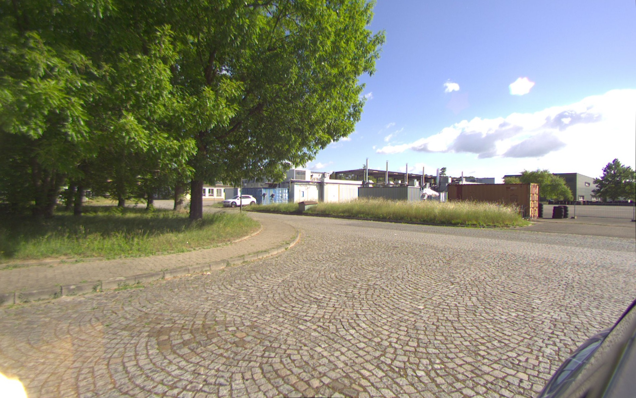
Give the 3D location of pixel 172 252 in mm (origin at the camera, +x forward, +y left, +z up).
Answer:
(7838, 3361, -1310)

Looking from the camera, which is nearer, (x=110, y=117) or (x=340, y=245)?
(x=110, y=117)

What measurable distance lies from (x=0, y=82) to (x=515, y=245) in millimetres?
12815

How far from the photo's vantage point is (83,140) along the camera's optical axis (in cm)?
545

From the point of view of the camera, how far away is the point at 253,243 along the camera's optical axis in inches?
383

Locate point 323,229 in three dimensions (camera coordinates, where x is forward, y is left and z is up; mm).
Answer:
(15870, -480, -1572)

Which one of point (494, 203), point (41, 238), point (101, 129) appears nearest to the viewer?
point (101, 129)

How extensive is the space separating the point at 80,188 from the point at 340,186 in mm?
45008

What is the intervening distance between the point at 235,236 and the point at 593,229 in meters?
17.8

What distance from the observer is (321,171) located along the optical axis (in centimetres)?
6320

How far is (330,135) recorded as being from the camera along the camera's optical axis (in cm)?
1192

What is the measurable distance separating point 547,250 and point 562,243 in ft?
7.27

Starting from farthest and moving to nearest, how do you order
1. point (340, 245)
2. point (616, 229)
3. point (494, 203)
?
1. point (494, 203)
2. point (616, 229)
3. point (340, 245)

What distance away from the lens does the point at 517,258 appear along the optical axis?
26.8 feet

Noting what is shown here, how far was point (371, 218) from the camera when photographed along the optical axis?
78.4 feet

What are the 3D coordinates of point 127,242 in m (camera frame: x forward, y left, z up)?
(7.86, 4.45, -1.08)

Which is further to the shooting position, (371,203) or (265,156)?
(371,203)

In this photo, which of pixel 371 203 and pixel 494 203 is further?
pixel 371 203

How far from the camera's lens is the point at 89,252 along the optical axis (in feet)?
22.4

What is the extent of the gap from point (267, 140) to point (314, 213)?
737 inches

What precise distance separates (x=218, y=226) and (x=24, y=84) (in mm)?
7344

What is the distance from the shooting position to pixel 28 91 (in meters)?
4.70

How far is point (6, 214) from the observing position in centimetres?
1338
